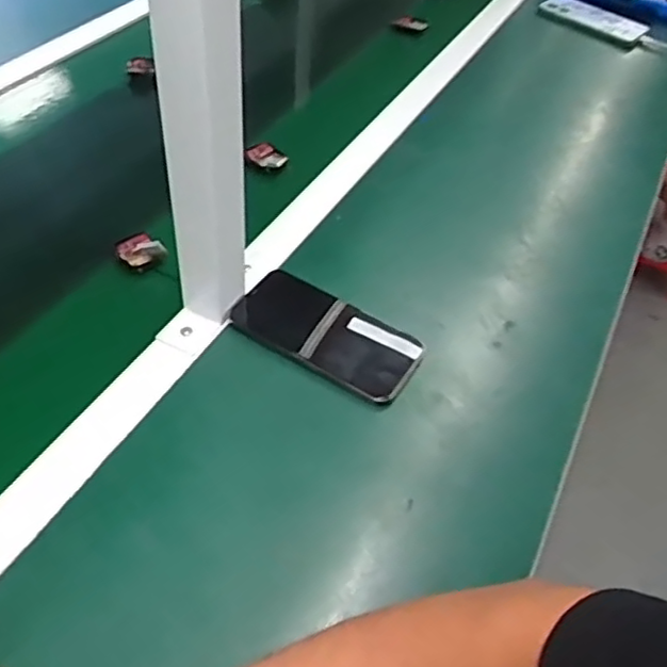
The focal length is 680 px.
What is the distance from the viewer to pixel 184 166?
476 mm

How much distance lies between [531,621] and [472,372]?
24.2 centimetres

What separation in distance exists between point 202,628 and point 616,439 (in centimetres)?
89.3

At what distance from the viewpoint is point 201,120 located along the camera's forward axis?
1.448 feet

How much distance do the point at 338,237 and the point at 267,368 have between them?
0.593 ft

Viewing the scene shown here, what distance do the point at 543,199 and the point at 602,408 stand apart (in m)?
0.55

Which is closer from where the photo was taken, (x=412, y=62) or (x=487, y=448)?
(x=487, y=448)

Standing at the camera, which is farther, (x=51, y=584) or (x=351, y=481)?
(x=351, y=481)

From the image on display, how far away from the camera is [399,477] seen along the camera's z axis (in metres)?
0.49

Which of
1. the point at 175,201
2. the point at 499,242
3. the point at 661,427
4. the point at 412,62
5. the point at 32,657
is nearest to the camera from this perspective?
the point at 32,657

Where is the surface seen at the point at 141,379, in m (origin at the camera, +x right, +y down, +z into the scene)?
(-0.151, 0.036, 0.534)

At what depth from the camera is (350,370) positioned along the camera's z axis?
0.54 m

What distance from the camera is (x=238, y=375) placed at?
0.54 m

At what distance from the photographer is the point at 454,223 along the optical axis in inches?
26.18

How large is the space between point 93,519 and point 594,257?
21.47 inches

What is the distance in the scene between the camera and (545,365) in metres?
0.59

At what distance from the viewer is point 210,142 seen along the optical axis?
0.46m

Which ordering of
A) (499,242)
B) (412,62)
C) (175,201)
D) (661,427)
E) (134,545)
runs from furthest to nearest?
1. (661,427)
2. (412,62)
3. (499,242)
4. (175,201)
5. (134,545)

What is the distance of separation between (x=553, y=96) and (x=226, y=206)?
0.63m

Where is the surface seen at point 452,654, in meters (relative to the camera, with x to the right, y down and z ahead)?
(0.061, 0.164, 0.346)

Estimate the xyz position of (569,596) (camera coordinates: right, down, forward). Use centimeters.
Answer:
(12.5, 13.9, 36.0)

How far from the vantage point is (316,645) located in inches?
14.02

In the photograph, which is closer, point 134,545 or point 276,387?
point 134,545
